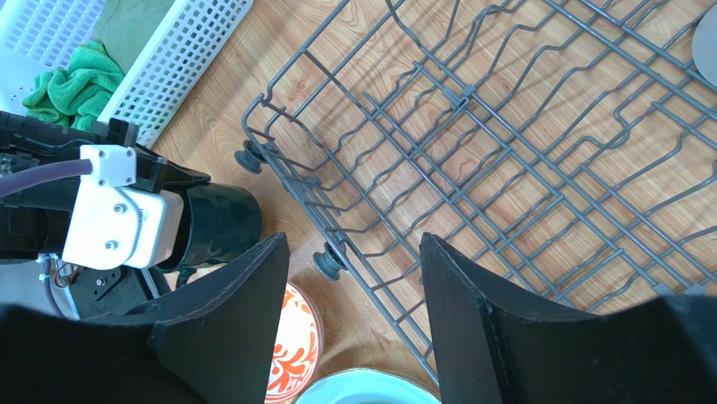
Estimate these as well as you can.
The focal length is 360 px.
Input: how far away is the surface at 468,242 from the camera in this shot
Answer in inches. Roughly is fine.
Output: The camera is 13 inches from the surface at 468,242.
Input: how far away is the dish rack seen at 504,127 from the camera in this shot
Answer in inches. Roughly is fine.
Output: The camera is 13 inches from the dish rack seen at 504,127.
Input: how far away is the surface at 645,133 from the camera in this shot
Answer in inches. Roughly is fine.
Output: The camera is 11 inches from the surface at 645,133.
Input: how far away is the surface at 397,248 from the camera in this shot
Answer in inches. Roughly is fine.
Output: The camera is 14 inches from the surface at 397,248.
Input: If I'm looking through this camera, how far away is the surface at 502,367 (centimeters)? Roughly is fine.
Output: I'd estimate 6 centimeters.
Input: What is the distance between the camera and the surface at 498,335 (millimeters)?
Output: Estimated at 65 millimeters.
